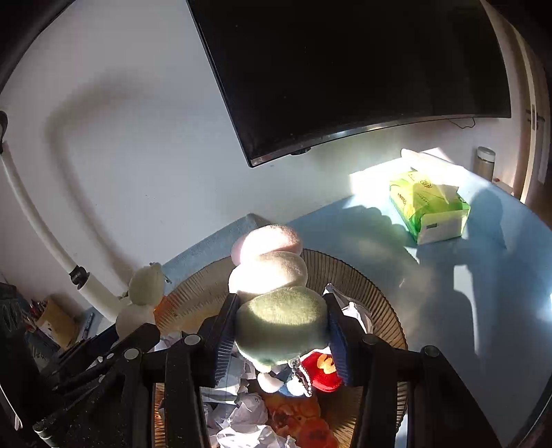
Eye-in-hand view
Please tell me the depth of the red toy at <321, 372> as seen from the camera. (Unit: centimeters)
14.7 centimeters
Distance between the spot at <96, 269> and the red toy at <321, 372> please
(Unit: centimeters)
45.7 centimeters
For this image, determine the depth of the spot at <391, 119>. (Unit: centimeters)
23.0 centimeters
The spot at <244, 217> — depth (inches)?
14.7 inches
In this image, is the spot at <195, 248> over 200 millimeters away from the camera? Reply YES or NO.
YES
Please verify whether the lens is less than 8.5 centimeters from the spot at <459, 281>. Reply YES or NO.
NO
